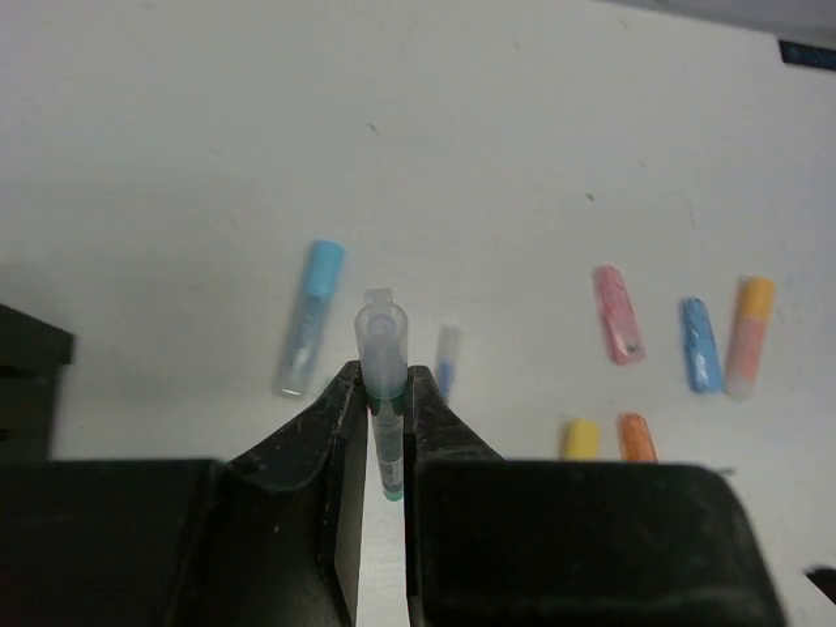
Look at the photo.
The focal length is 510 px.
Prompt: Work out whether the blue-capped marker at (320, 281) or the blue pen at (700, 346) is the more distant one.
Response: The blue pen.

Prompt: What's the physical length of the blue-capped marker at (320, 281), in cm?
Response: 11.5cm.

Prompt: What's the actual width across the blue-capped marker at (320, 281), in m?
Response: 0.022m.

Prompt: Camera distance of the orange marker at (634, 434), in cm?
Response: 41.9cm.

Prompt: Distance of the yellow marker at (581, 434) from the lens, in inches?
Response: 15.7in.

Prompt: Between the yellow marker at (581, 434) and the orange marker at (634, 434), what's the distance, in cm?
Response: 5.4cm.

